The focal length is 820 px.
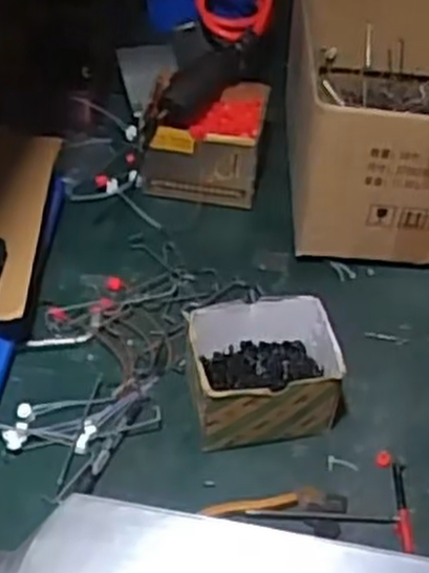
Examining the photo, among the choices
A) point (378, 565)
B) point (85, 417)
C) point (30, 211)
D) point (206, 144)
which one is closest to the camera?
point (378, 565)

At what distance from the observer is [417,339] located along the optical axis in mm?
932

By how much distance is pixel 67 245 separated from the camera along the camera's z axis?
102.2 cm

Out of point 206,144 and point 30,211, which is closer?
point 30,211

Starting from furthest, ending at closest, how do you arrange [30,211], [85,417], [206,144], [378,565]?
[206,144] > [30,211] > [85,417] > [378,565]

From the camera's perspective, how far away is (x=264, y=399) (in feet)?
2.47

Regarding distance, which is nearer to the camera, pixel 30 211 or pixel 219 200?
pixel 30 211

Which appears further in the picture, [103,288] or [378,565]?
[103,288]

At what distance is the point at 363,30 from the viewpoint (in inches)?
46.24

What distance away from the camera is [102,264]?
99.8 centimetres

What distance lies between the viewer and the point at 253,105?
3.594 ft

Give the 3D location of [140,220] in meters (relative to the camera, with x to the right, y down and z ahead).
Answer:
(-0.094, -0.082, 1.067)

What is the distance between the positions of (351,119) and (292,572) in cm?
51.4

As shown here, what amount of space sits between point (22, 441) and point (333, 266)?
0.43 meters

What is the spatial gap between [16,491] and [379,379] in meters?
0.40

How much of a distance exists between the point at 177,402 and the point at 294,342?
0.460 ft

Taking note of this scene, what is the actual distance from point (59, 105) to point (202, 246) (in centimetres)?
30.6

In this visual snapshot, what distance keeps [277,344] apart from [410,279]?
9.18 inches

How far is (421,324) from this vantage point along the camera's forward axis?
944mm

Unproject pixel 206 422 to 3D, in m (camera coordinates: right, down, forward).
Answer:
(-0.008, 0.131, 0.777)

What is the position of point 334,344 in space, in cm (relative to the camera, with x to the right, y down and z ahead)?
(11.7, 5.7, 78.9)

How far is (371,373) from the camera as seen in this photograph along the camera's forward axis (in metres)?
0.90

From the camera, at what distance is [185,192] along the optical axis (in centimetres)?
108.3
